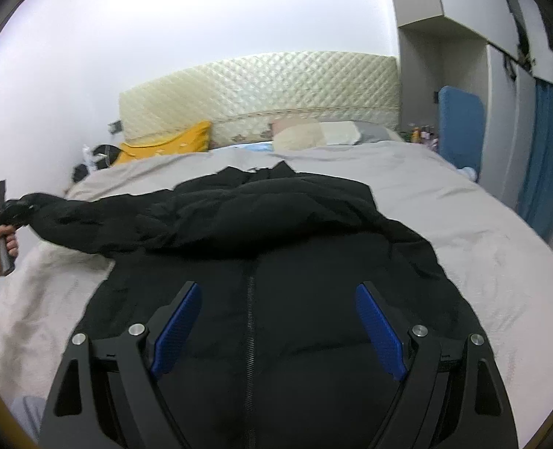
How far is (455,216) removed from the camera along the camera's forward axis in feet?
1.417

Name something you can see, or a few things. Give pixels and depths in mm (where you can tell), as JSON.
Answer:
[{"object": "bed", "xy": [482, 238]}, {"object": "black jacket", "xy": [280, 275], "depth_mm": 291}]

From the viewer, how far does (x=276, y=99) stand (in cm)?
110.2

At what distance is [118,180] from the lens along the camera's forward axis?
2.813 feet

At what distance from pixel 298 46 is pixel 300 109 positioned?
0.405m

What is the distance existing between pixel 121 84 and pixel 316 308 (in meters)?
1.728

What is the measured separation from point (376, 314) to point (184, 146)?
1.137 metres

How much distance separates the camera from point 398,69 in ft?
3.191

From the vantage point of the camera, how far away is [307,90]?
106.6 cm

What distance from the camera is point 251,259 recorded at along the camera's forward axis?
1.080 ft

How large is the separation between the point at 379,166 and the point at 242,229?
22.63 inches

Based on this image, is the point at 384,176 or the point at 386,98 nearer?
the point at 384,176

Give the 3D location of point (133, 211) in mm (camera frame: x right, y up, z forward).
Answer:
(-331, 30, 446)

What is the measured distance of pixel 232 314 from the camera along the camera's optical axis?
9.91 inches

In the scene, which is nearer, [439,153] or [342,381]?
[342,381]

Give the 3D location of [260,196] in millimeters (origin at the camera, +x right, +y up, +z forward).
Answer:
(-24, 43, 338)

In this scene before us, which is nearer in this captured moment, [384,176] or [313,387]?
[313,387]

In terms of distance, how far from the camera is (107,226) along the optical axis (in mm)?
406
